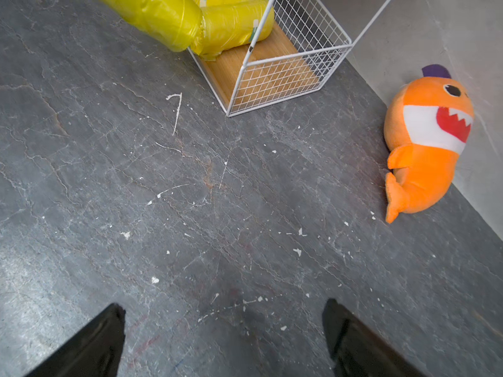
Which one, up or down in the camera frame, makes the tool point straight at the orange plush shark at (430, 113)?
up
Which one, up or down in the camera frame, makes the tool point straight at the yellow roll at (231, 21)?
up
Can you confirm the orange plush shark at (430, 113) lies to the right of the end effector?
Yes
